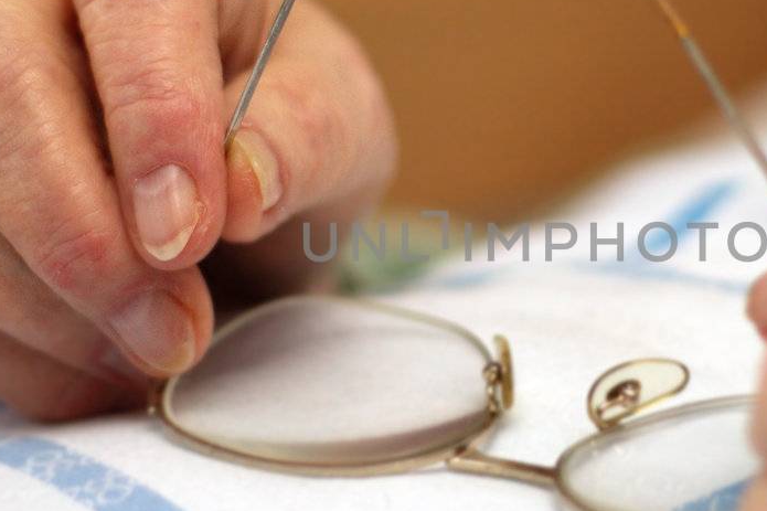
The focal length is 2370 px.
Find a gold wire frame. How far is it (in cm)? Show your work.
Position in the image: (482, 428)
Edge pixels: (160, 385), (753, 402)
Size in the image = √((753 − 160)² + (402 − 385)²) = 593 px
Real size ≈ 8.7 cm
Depth = focal length × real size ÷ size in the image = 2370 × 8.7 ÷ 593 = 34.8 cm
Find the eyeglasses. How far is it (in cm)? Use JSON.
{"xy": [437, 361], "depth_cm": 37.4}
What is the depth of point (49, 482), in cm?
33.3
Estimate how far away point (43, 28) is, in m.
0.362
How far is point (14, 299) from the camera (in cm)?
36.2
